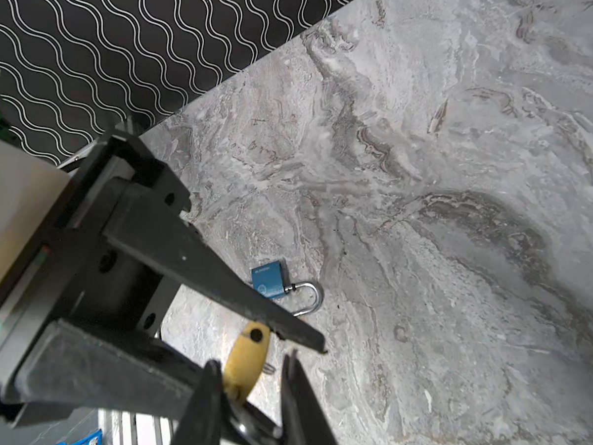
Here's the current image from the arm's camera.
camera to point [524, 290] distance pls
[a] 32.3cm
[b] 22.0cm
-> [a] 32.3cm
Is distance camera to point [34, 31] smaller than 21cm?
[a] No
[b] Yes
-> [a] No
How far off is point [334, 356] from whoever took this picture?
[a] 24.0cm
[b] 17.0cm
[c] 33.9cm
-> [c] 33.9cm
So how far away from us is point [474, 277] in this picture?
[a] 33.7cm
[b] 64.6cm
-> [a] 33.7cm
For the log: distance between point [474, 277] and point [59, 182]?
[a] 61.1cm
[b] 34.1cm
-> [b] 34.1cm
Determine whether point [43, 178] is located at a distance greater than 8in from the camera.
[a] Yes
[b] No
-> [b] No
